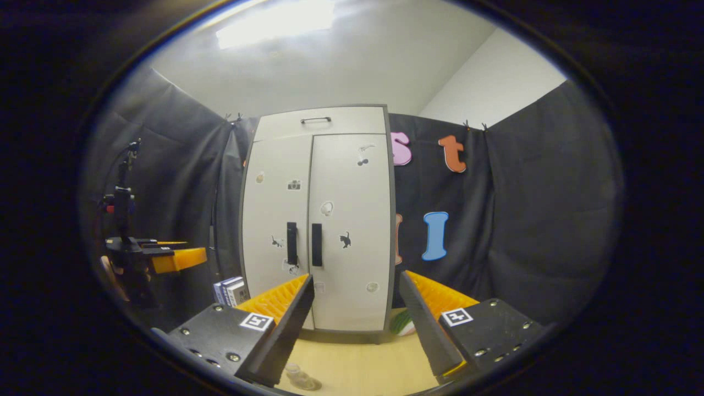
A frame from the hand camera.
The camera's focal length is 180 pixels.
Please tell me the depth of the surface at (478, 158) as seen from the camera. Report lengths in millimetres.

I'd estimate 958 millimetres.

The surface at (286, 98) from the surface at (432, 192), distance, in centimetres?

Somewhere around 225.4 centimetres.

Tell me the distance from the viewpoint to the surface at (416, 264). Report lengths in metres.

Approximately 0.894 metres.

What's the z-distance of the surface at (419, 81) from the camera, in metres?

It's about 1.665 metres away.

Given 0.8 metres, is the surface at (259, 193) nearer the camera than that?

Yes.

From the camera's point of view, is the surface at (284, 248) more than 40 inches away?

No.

